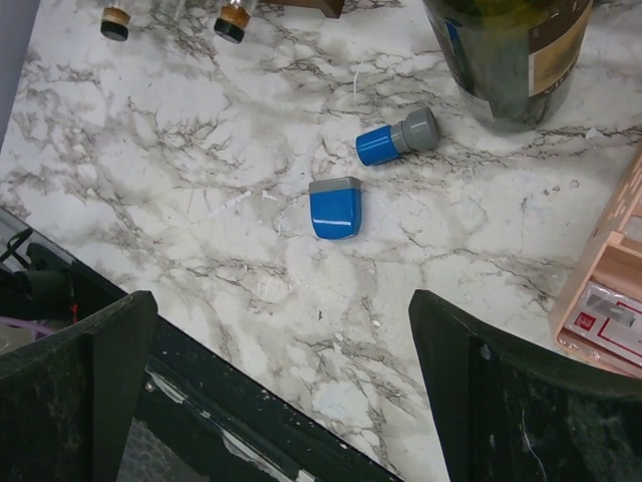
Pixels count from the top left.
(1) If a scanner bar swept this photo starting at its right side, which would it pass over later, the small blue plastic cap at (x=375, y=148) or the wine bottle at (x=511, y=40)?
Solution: The small blue plastic cap.
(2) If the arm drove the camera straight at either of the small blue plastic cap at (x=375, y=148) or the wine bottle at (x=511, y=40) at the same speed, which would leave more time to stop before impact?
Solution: The small blue plastic cap.
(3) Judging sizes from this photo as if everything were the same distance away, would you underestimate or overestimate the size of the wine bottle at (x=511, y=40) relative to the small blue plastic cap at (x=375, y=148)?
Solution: Overestimate.
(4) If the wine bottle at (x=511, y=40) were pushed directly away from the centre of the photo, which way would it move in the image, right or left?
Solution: Right.
